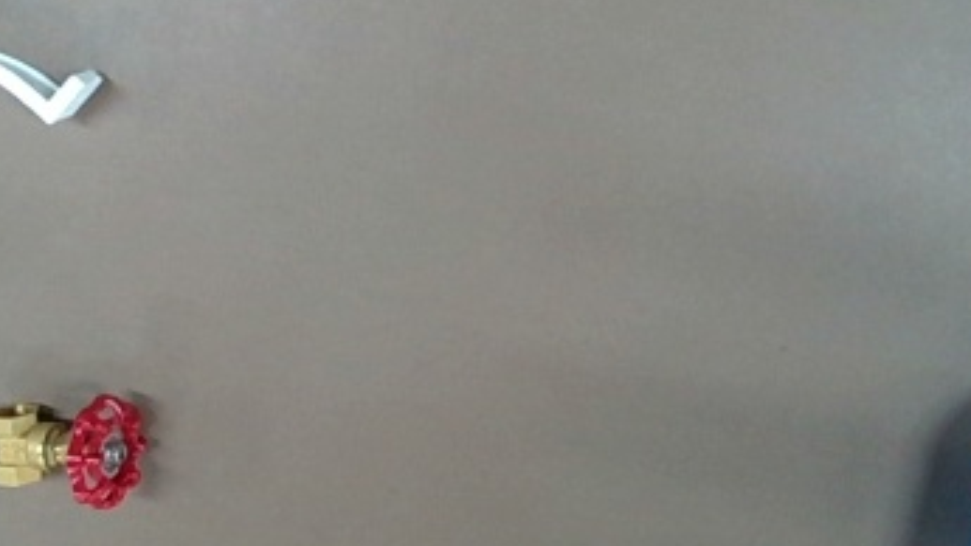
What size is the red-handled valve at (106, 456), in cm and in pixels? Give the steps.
Physical span ~ 5.1 cm
Opposite edges: (106, 395), (106, 508)
Span in pixels = 508 - 395 = 113 px
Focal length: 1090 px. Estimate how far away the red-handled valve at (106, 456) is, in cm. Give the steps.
Depth = focal length * physical span / span in pixels = 1090 * 5.1 / 113 = 49.2 cm
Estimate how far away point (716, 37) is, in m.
0.47
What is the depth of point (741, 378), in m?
0.49
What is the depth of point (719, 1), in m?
0.47
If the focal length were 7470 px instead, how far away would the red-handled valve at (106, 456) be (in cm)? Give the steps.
Depth = focal length * physical span / span in pixels = 7470 * 5.1 / 113 = 337.1 cm
